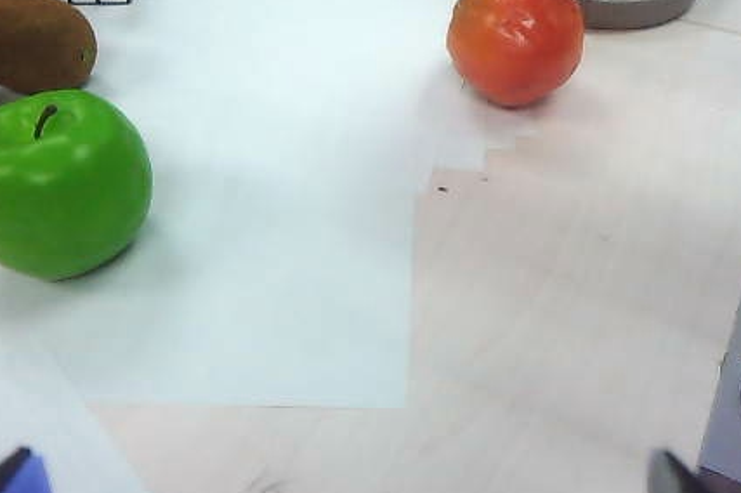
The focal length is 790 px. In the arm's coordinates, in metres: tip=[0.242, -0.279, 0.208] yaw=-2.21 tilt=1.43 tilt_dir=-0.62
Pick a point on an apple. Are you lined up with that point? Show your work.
Apple: at (51, 179)
Where the gripper would land if it went straight down: below the picture
Offset right in the picture ~ -0.149 m
Offset up in the picture ~ 0.191 m
Picture right, in the arm's axes = (cos(yaw), sin(yaw)) = (cos(-2.21), sin(-2.21)) = (-0.597, -0.803)
Picture up, in the arm's axes = (-sin(yaw), cos(yaw)) = (0.803, -0.597)
Move = offset right * picture right + offset up * picture up = -0.149 * (-0.597, -0.803) + 0.191 * (0.803, -0.597) = (0.242, 0.006) m
Target = tip + move = (0.242, -0.279) + (0.242, 0.006) = (0.484, -0.273) m
Distance to move = sqrt(0.242**2 + 0.006**2) = 0.242 m
Lined up (within 0.02 m)? 0.242 >= 0.02, so no
